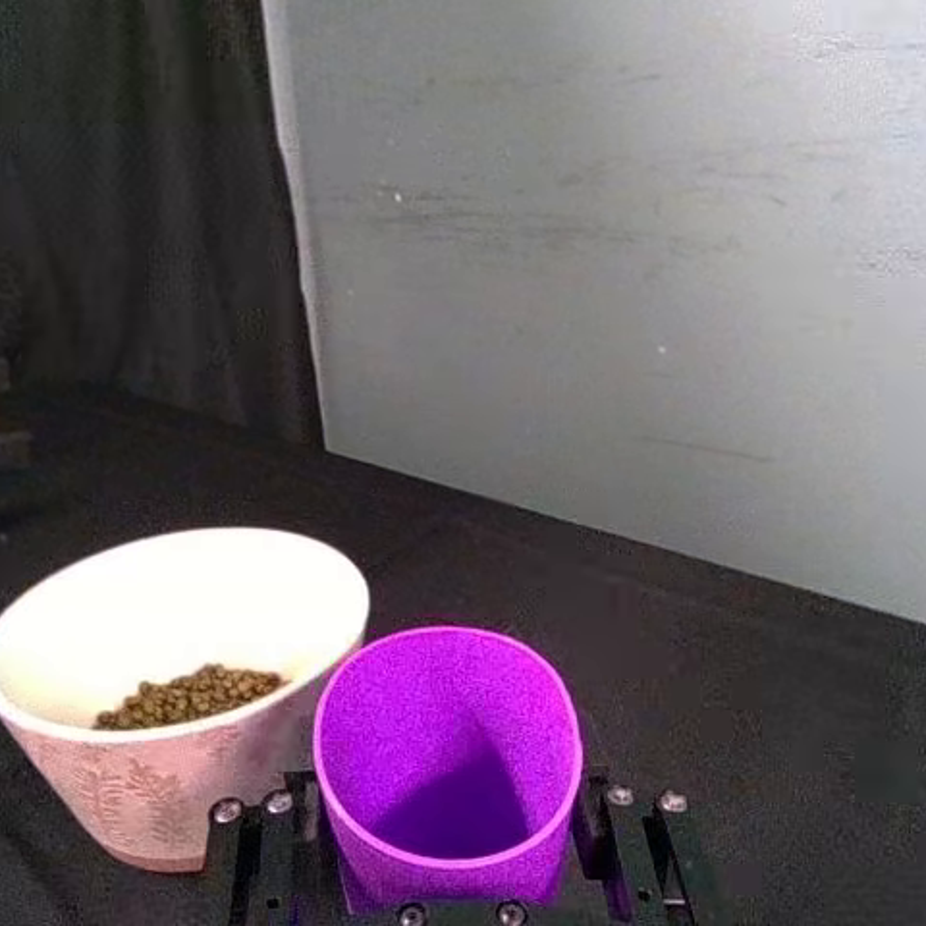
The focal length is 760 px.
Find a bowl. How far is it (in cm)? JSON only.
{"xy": [168, 649], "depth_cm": 33.0}
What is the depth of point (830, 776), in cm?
28.6
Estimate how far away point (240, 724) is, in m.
0.220
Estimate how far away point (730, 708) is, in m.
0.323
